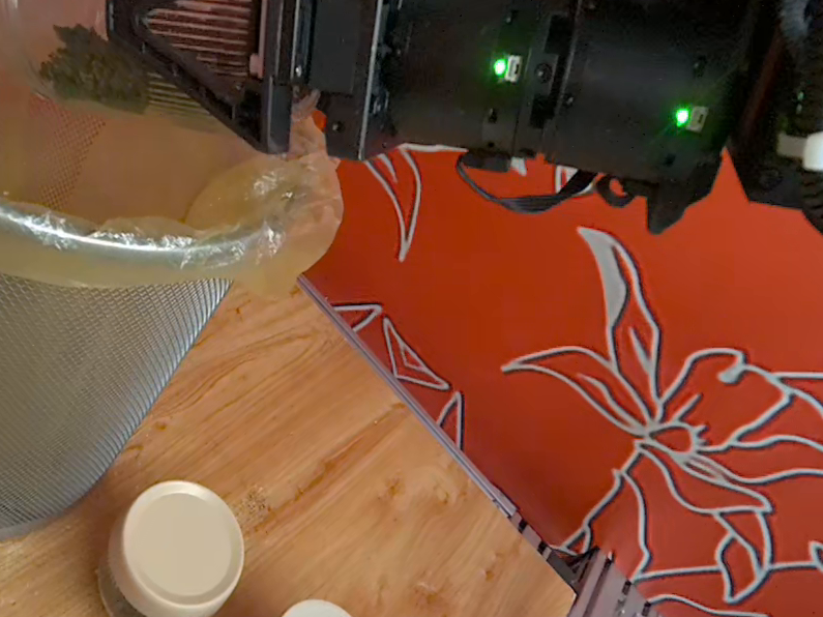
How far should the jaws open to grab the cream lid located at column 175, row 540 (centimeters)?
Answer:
7.9 centimeters
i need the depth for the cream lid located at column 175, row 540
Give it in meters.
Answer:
0.432 meters
